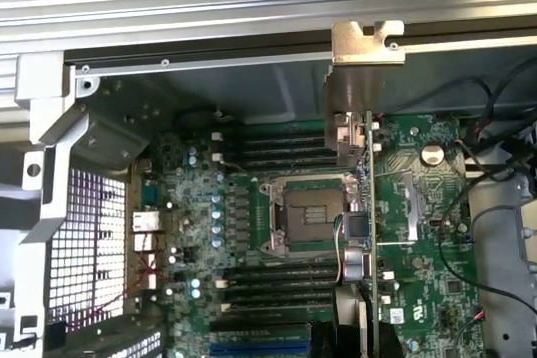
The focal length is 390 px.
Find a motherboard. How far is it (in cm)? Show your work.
Location: (253, 201)
Endpoints: (161, 263), (471, 247)
Size in the image = sqrt((471 - 161)**2 + (263 - 247)**2) = 310 px
Physical size ~ 28.8 cm
Distance from the camera = focal length * physical size / size in the image = 390 * 28.8 / 310 = 36.2 cm
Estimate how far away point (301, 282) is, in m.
0.358
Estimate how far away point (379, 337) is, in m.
0.123
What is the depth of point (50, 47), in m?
0.432
